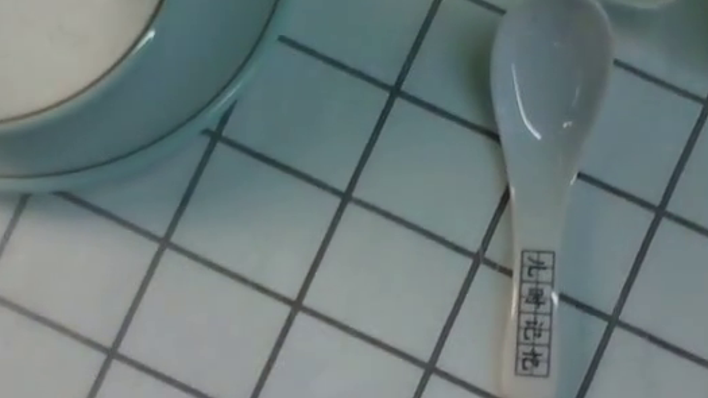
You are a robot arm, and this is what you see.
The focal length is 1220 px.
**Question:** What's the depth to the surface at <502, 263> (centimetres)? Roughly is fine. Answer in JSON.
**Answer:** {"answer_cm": 41}

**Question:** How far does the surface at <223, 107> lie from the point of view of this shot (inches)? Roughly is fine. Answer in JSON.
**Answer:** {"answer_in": 16}

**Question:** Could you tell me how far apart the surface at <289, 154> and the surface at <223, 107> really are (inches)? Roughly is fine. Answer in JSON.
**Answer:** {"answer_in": 1}

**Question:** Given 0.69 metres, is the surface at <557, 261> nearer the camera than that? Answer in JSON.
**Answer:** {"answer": true}

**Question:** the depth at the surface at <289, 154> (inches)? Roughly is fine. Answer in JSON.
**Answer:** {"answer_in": 16}

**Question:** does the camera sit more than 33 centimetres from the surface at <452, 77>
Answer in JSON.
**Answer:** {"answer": true}

